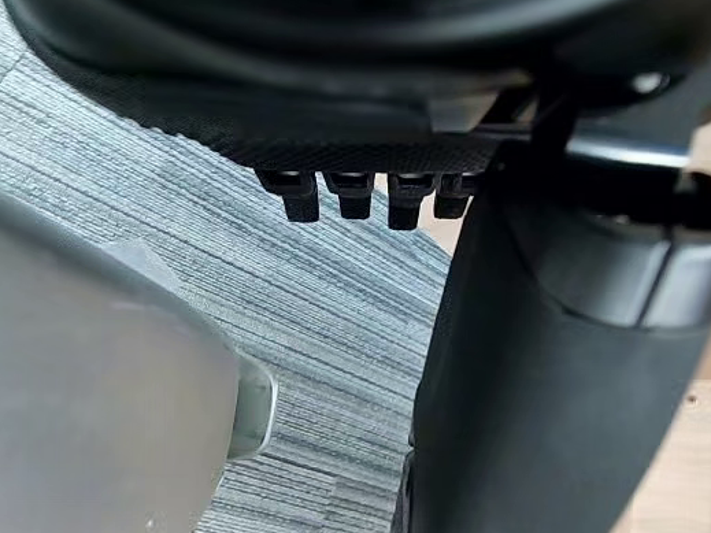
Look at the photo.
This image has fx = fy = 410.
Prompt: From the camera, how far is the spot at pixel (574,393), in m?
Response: 0.046 m, roughly.

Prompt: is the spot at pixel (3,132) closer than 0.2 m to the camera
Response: No

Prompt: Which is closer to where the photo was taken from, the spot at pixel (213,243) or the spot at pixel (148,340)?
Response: The spot at pixel (148,340), I think.

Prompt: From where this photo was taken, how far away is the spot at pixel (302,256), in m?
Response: The spot at pixel (302,256) sits about 0.520 m away.

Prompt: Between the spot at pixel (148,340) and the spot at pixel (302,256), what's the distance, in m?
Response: Straight line: 0.448 m.

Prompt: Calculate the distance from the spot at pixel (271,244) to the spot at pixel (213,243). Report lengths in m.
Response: I'd say 0.066 m.

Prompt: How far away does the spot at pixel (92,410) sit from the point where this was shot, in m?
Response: It's roughly 0.063 m from the lens.

